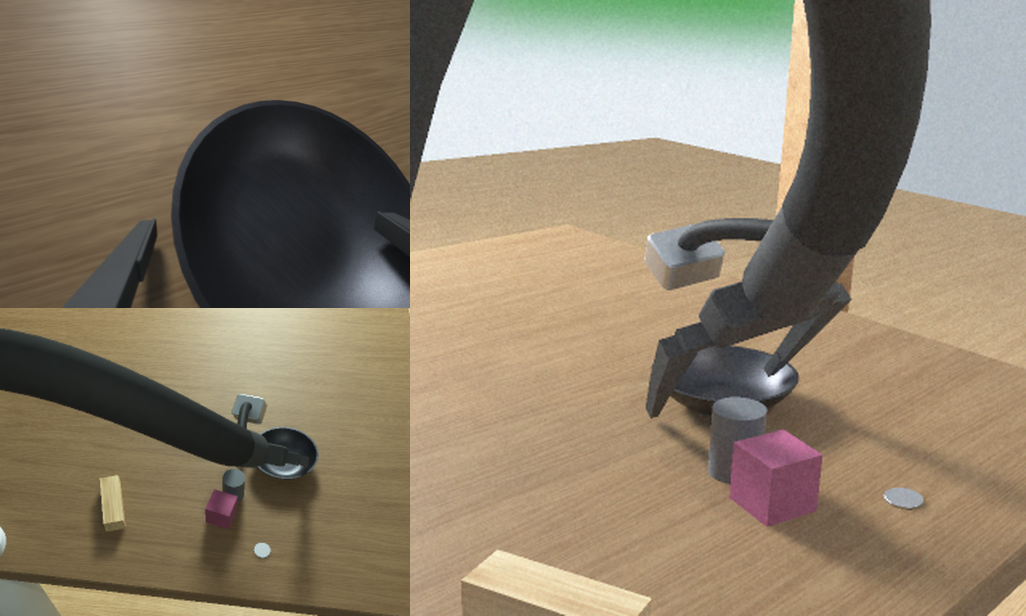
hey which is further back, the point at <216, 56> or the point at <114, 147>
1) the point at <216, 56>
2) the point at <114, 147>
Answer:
1)
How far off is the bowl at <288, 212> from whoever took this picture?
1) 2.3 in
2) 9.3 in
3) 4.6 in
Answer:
3)
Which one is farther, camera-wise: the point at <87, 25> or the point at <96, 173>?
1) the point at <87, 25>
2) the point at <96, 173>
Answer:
1)
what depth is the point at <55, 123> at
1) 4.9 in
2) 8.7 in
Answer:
1)
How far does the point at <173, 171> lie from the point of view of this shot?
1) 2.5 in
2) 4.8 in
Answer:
2)
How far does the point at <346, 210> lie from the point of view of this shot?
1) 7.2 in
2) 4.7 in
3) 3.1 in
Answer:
2)
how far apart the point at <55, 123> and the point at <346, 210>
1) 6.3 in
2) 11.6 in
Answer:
1)
